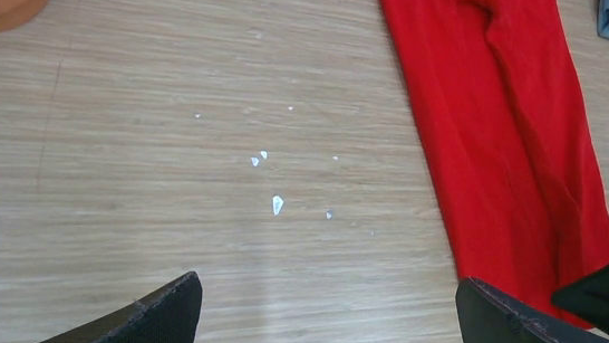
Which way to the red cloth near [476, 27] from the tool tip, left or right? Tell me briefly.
From what I can see, right.
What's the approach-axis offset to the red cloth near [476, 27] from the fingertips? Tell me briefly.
About 39.5 cm, forward only.
